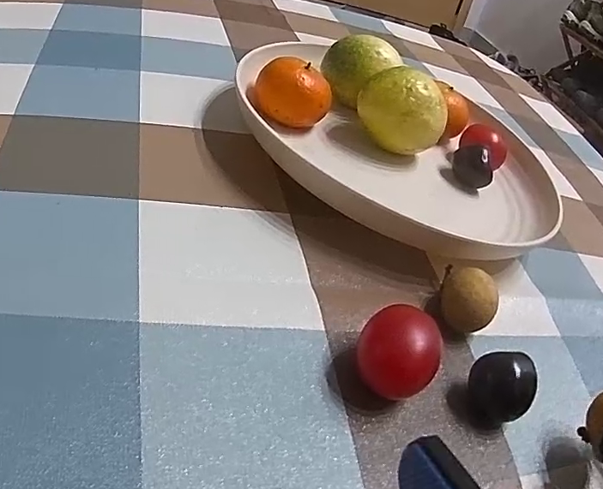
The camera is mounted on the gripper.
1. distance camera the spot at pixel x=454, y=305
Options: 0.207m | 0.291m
0.207m
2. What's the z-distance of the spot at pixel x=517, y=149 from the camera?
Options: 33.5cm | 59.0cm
33.5cm
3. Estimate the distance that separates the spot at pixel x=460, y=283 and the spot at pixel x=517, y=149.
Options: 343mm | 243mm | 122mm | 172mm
172mm
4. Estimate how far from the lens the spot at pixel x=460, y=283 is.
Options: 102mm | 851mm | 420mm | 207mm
207mm
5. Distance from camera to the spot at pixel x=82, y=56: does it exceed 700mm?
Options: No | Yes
No
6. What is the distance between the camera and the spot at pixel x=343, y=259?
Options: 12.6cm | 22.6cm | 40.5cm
22.6cm
